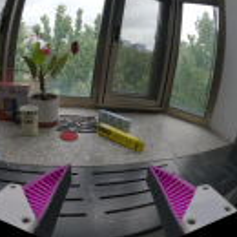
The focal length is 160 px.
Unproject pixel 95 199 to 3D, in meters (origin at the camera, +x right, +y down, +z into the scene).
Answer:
(-0.062, 0.236, 0.416)

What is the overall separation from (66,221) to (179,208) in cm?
35.0

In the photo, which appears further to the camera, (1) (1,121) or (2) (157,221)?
(1) (1,121)

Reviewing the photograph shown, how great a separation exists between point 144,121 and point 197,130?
43.5 cm

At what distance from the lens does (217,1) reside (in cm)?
85.0

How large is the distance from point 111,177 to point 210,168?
1.546 ft

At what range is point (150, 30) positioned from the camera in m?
1.17

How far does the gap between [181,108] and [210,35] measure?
724mm

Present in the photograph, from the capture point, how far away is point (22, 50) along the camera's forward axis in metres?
0.94

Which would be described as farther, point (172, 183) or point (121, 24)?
point (121, 24)

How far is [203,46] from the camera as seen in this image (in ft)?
3.69

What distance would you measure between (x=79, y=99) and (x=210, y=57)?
1.14m

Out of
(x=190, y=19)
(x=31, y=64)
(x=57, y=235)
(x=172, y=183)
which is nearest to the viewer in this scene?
(x=172, y=183)

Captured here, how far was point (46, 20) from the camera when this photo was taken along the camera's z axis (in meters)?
0.91

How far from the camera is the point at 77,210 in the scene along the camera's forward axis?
36.3cm

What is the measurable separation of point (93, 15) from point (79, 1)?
0.17 meters

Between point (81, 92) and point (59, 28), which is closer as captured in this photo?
point (59, 28)

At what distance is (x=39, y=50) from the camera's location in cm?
73.1

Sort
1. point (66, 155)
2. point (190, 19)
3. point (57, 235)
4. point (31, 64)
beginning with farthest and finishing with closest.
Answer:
point (190, 19) → point (31, 64) → point (66, 155) → point (57, 235)

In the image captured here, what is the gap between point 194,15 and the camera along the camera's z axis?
3.580 ft

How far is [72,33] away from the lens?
1.02 m

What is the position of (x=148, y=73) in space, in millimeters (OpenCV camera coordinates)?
(262, -380, 1320)

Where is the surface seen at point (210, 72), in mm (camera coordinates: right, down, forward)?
(780, -372, 1135)
